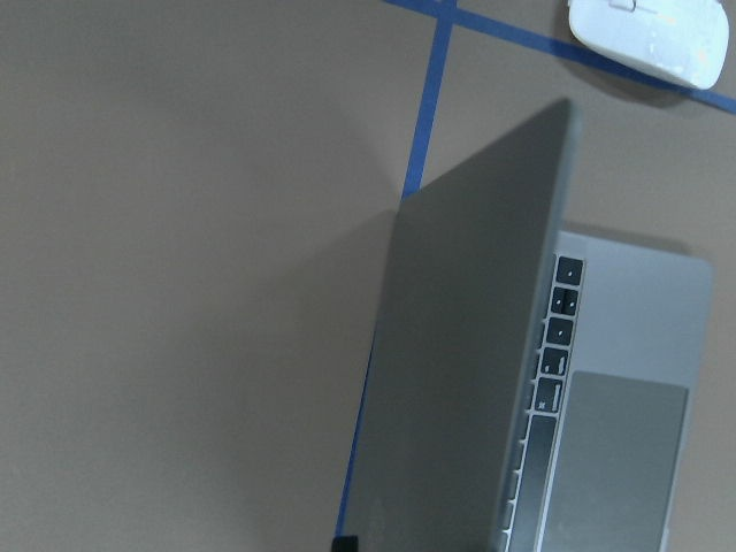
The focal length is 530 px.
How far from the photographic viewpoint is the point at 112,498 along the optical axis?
0.293 m

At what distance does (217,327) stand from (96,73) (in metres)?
0.150

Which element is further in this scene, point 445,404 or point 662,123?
point 662,123

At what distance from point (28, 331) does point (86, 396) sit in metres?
0.045

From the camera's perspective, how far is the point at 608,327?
0.338m

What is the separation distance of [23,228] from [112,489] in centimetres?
14.8

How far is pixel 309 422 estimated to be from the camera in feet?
1.026

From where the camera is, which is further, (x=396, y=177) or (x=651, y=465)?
(x=651, y=465)

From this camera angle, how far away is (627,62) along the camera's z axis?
1.075 feet

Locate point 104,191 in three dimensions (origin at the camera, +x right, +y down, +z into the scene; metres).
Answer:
(-0.142, -0.047, 0.286)

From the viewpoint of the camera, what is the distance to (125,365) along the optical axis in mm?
292

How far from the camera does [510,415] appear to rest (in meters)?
0.142

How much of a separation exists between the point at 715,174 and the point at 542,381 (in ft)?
0.615

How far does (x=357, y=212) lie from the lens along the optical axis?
31.4 centimetres

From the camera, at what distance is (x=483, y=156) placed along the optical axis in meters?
0.203

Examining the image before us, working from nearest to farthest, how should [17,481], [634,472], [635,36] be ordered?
1. [17,481]
2. [635,36]
3. [634,472]

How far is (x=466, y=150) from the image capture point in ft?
1.069

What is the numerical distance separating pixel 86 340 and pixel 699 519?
41.0 centimetres

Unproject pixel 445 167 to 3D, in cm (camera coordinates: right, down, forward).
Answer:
(4.7, -6.7, 32.4)

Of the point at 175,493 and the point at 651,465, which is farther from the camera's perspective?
the point at 651,465

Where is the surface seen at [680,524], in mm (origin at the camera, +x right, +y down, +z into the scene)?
(213, 169, 363)

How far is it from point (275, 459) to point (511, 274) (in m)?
0.208

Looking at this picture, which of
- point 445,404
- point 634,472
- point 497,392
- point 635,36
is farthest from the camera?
point 634,472
